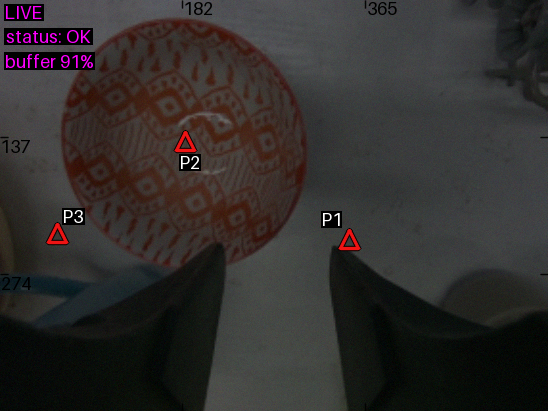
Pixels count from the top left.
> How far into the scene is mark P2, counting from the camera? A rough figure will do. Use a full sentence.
Mark P2 sits 22cm from the camera.
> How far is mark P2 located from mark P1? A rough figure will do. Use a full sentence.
Taking depth into account, mark P2 and mark P1 are 12cm apart.
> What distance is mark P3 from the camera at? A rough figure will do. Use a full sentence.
The z-distance from the camera to mark P3 is 26cm.
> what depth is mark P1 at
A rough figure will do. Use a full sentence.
The camera's distance to mark P1 comes out to 24cm.
